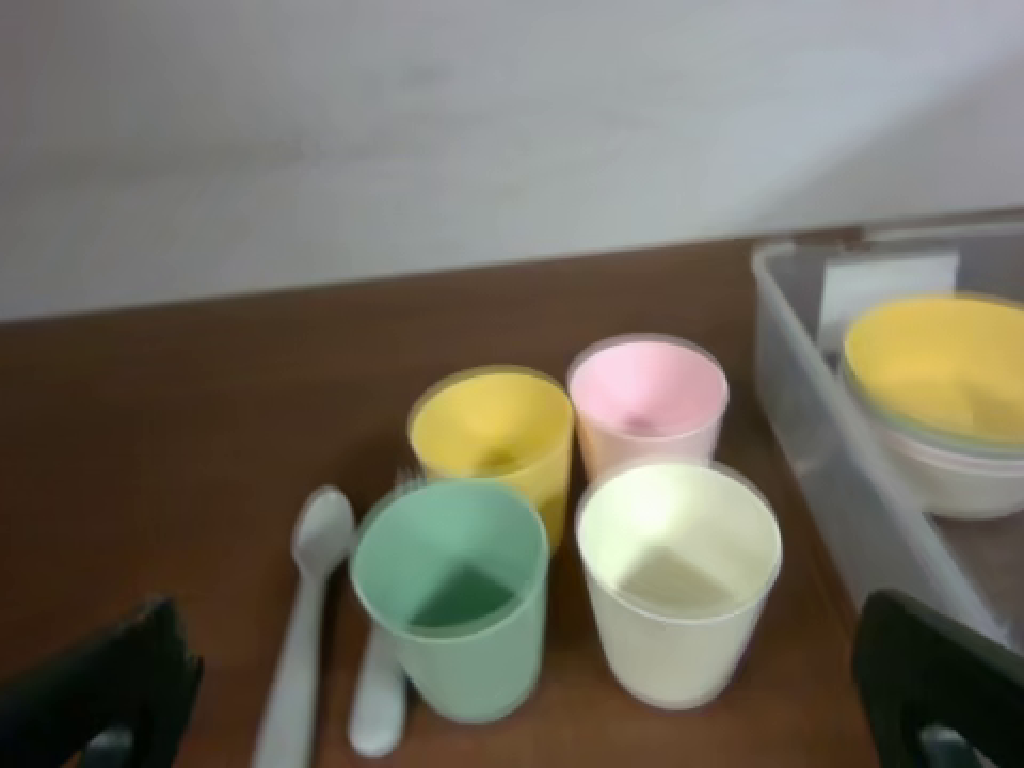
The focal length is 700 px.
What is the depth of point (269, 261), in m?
0.621
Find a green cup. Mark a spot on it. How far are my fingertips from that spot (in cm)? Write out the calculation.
Where the fingertips would meet: at (524, 631), depth ≈ 9.5 cm
Green cup: at (451, 553), depth ≈ 31.6 cm
Ahead = object depth - fingertip depth = 31.6 - 9.5 = 22.1 cm
Right of the fingertips ≈ -3.6 cm
Down from the fingertips ≈ 4.3 cm
Distance = sqrt(ahead^2 + right^2 + down^2) = sqrt(22.1^2 + (-3.6)^2 + 4.3^2) = 22.8 cm
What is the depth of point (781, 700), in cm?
29.1
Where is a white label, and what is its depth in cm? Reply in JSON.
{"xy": [867, 280], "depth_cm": 41.2}
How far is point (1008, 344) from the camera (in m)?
0.380
